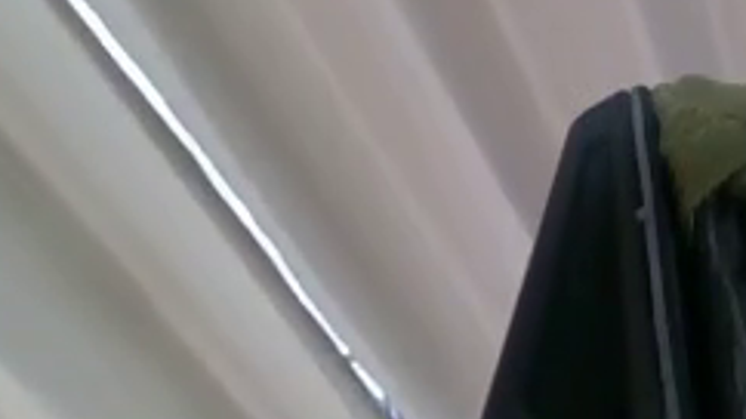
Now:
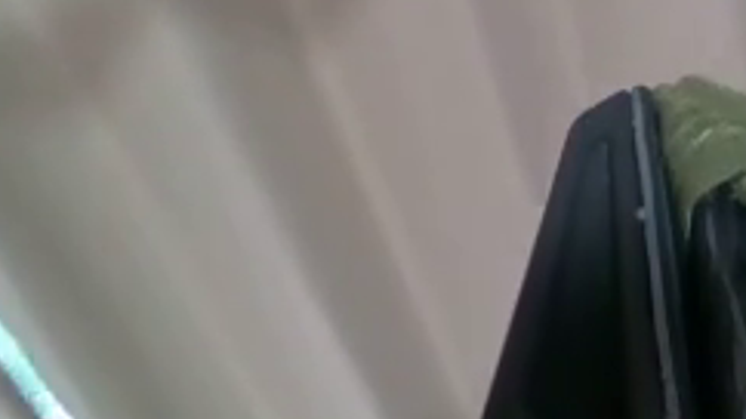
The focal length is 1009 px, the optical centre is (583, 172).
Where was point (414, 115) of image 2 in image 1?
out of view
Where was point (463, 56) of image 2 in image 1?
out of view
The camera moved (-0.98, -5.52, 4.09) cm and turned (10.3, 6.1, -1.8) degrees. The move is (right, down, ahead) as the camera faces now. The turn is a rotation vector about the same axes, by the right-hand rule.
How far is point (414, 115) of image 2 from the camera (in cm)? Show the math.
Same point in image 1: out of view, so can't triangulate
Depth ~ 74.6 cm
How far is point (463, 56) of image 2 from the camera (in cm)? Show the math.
Same point in image 1: out of view, so can't triangulate
Depth ~ 72.9 cm
